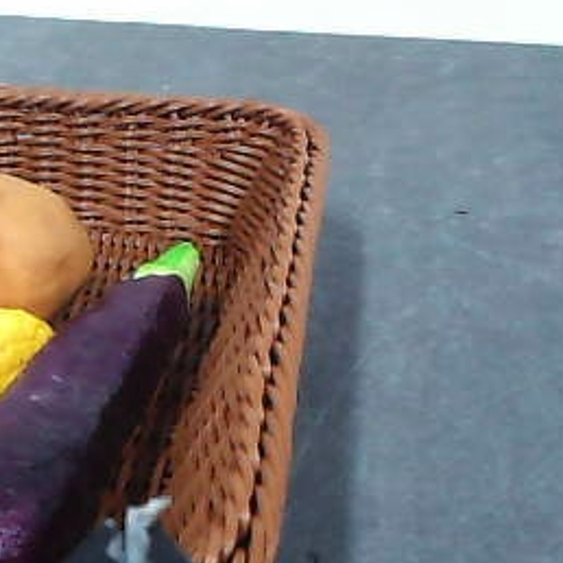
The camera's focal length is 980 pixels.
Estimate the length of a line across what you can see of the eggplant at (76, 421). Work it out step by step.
True size ≈ 3.8 cm
Endpoints: (23, 371), (116, 460)
Size in pixels = √((116 − 23)² + (460 − 371)²) = 129 px
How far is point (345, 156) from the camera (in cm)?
52.9
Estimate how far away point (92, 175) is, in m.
0.430
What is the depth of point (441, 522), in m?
0.302
